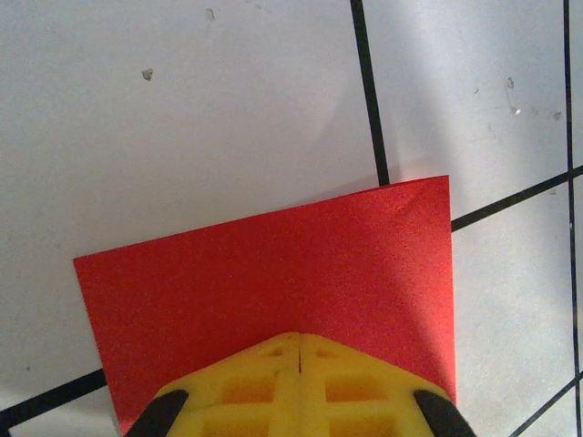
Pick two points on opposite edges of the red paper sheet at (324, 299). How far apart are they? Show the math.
True size ~ 9.3 cm
Edges: (92, 325), (451, 286)
Apparent size = sqrt((451 - 92)**2 + (325 - 286)**2) = 361 px
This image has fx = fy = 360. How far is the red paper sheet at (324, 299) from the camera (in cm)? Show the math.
Depth = focal length * true size / apparent size = 360 * 9.3 / 361 = 9.3 cm
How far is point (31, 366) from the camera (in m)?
0.068
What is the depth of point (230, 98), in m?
0.080
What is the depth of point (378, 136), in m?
0.100
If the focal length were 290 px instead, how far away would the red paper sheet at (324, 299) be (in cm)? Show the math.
Depth = focal length * true size / apparent size = 290 * 9.3 / 361 = 7.5 cm
